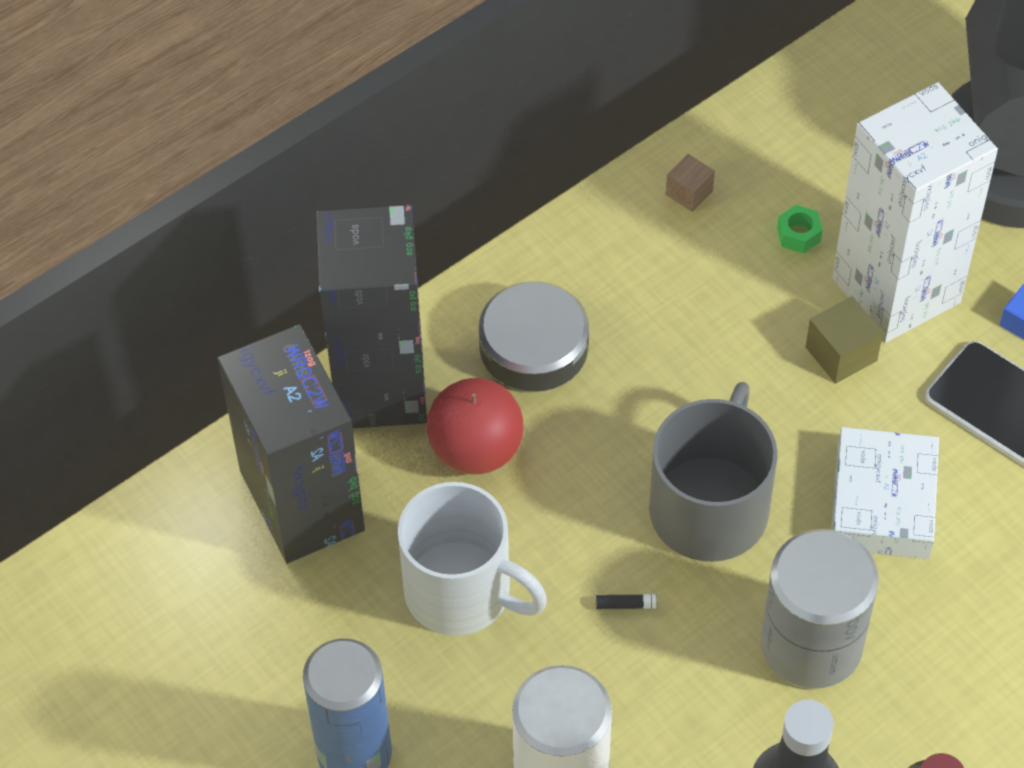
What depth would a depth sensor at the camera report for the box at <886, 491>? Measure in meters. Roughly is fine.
About 1.9 m
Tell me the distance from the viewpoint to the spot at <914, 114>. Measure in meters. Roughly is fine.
About 1.9 m
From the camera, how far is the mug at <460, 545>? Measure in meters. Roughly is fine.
About 1.9 m
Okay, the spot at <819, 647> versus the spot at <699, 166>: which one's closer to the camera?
The spot at <819, 647>
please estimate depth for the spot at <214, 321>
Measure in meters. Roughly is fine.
About 2.1 m
